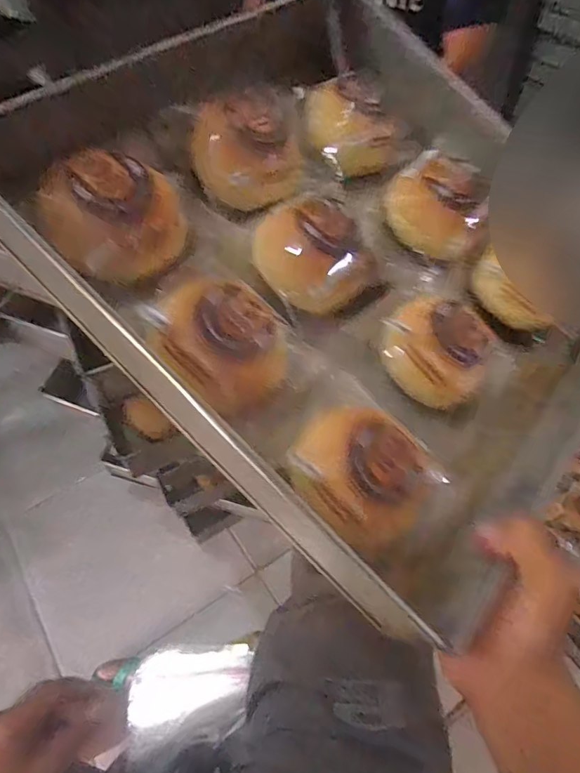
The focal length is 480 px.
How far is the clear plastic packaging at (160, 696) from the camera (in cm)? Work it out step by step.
Edge pixels: (94, 677), (253, 637)
Actual size ≈ 18.6 cm
Size in pixels = √((253 − 94)² + (677 − 637)²) = 164 px
Distance from the camera = focal length × actual size ÷ size in pixels = 480 × 18.6 ÷ 164 = 54.4 cm
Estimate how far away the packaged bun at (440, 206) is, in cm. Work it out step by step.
Edge pixels: (434, 150), (434, 261)
Actual size ≈ 10.1 cm
Size in pixels = 261 − 150 = 111 px
Distance from the camera = focal length × actual size ÷ size in pixels = 480 × 10.1 ÷ 111 = 43.7 cm
